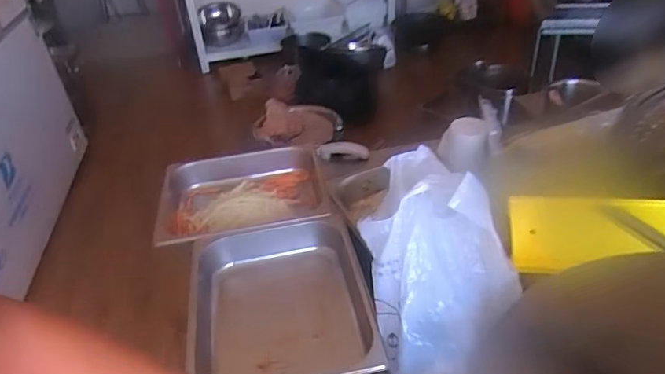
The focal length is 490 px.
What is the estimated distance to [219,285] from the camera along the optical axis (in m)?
0.833

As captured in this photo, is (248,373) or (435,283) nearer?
(435,283)

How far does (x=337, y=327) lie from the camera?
74.9 cm

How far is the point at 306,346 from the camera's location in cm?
73.0

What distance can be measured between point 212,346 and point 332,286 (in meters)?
0.211

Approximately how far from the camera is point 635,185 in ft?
2.421

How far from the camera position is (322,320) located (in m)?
0.765

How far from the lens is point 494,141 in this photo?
0.870 metres

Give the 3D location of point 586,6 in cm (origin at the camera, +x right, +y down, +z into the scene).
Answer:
(95.2, -67.7, 187.0)

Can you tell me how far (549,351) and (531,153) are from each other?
0.369m

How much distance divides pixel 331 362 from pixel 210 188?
511mm

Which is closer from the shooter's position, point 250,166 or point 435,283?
point 435,283

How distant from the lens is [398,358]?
24.58 inches

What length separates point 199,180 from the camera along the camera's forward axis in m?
1.065

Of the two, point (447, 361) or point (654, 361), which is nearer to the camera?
point (654, 361)

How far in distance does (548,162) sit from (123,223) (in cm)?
172.6

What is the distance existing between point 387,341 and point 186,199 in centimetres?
58.1

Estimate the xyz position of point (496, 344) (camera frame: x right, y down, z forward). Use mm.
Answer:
(201, 194, 607)

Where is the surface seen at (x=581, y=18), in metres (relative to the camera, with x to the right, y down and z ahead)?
(0.954, -0.646, 1.909)

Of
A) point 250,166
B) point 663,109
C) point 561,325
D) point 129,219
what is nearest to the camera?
point 561,325

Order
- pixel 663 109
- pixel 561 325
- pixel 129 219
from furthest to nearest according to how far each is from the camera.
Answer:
pixel 129 219 > pixel 663 109 > pixel 561 325

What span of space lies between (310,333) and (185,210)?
0.415m

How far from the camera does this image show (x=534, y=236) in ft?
2.069
